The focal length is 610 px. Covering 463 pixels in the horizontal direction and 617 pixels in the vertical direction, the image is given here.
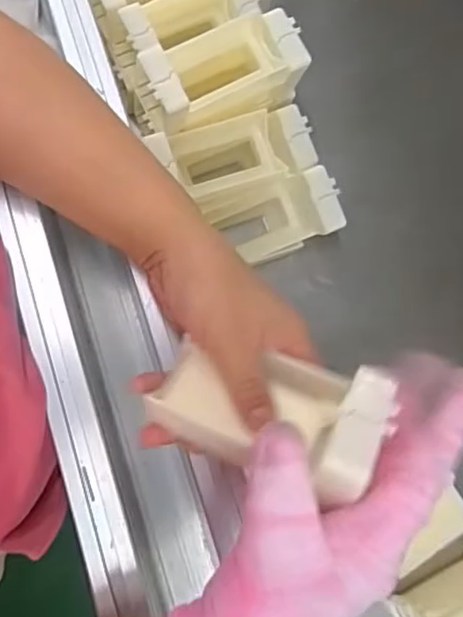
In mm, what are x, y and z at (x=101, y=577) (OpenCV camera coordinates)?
(-78, 151, 371)

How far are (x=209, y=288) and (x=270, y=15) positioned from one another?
0.247 metres

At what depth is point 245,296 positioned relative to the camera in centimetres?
30.2

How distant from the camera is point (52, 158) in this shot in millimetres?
310

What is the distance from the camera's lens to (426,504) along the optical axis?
0.912ft

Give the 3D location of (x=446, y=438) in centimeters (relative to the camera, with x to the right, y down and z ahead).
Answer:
(8.4, 4.9, 28.1)

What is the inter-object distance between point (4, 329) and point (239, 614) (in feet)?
0.612

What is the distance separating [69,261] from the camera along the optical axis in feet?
1.595

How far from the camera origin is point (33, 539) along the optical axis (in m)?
0.455

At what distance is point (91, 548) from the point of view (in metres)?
0.372

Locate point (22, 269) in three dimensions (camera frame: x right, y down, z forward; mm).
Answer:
(-132, -25, 369)

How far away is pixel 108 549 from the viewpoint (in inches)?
14.77

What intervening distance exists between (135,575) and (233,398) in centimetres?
14.1

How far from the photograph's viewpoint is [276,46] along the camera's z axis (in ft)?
1.436

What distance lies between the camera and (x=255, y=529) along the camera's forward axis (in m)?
0.266

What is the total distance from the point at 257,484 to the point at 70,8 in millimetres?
330
